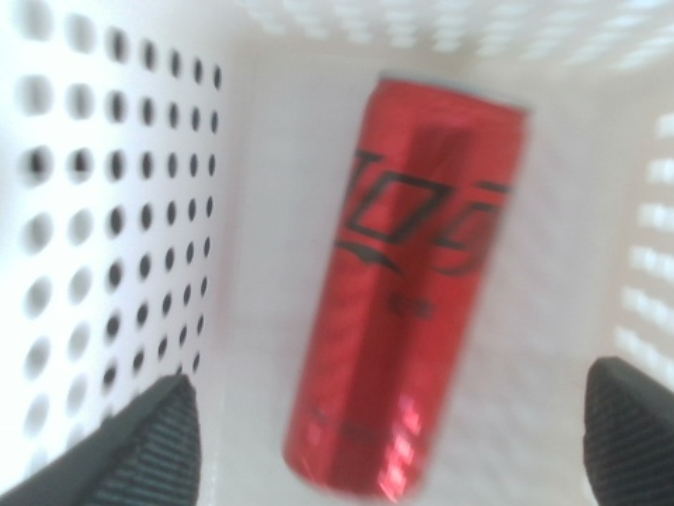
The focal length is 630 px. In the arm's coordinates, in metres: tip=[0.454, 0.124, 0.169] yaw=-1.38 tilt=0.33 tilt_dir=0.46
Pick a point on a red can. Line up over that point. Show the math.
Red can: at (403, 316)
Spot straight below the gripper: (421, 321)
Offset right in the image ≈ -0.006 m
Offset up in the image ≈ 0.001 m
Image right, in the arm's axes = (cos(yaw), sin(yaw)) = (cos(-1.38), sin(-1.38)) = (0.190, -0.982)
Image up, in the arm's axes = (-sin(yaw), cos(yaw)) = (0.982, 0.190)
Move = offset right × image right + offset up × image up = -0.006 × (0.190, -0.982) + 0.001 × (0.982, 0.190) = (0.000, 0.006) m
New position = tip + move = (0.454, 0.124) + (0.000, 0.006) = (0.454, 0.130) m
Distance to move = √(0.000² + 0.006²) = 0.006 m
Already lined up (within 0.02 m)? 0.006 < 0.02, so yes
